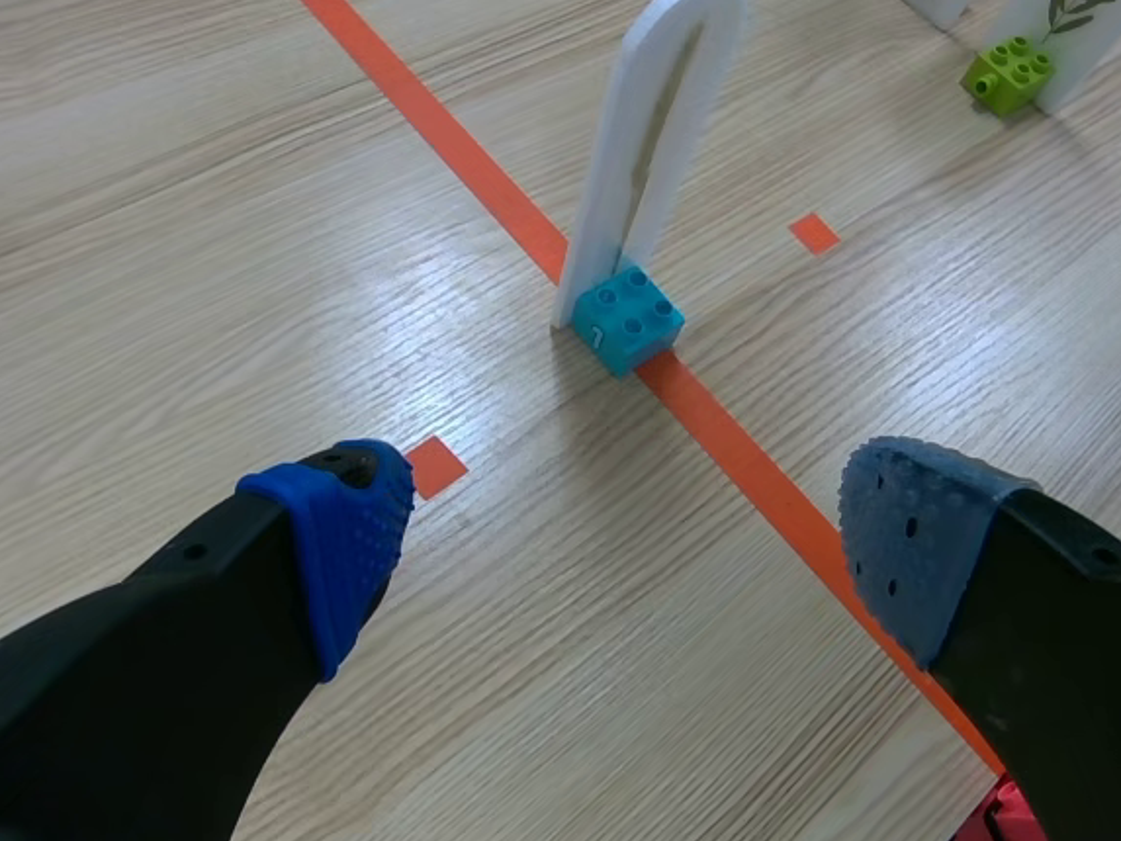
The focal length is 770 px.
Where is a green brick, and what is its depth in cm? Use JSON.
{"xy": [1010, 67], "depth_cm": 40.5}
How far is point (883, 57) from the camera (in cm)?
41.9
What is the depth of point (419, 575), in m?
0.266
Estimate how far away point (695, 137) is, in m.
0.254
